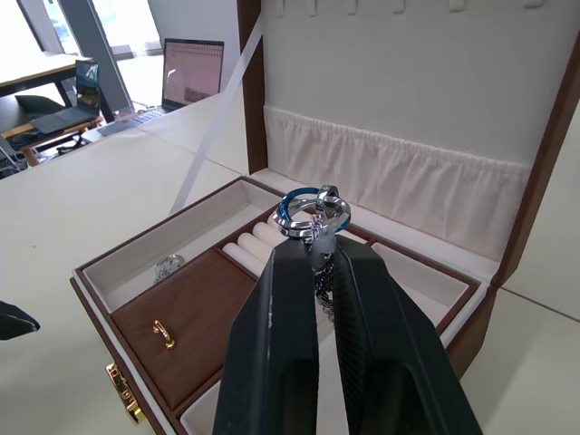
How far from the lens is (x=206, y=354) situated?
0.580ft

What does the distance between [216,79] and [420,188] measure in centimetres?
90.6

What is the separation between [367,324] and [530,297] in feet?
0.784

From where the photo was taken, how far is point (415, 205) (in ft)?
0.761

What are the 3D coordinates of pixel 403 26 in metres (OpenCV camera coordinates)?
(0.065, -0.109, 0.197)

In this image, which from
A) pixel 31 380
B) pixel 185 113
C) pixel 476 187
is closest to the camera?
pixel 476 187

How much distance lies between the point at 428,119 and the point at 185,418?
20.0 cm

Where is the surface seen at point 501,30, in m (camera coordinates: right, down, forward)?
(0.100, -0.088, 0.163)

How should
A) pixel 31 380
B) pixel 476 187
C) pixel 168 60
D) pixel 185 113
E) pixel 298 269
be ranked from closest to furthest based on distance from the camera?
pixel 298 269 → pixel 476 187 → pixel 31 380 → pixel 185 113 → pixel 168 60

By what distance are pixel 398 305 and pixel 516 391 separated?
0.600 feet

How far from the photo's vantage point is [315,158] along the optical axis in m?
0.285

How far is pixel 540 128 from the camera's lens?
165mm

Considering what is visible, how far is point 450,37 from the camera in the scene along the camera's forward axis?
181mm

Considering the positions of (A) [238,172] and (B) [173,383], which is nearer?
(B) [173,383]

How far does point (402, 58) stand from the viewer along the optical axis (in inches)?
8.04

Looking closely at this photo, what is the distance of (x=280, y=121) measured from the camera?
0.300 m

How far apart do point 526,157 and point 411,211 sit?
7.6 cm

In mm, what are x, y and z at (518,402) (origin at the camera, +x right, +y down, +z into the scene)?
(124, 100, 190)

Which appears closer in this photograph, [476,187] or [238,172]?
[476,187]

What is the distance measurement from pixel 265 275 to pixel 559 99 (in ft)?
0.490

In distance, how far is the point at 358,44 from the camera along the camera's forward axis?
0.223m

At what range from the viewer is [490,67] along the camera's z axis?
172mm

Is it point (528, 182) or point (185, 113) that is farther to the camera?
point (185, 113)
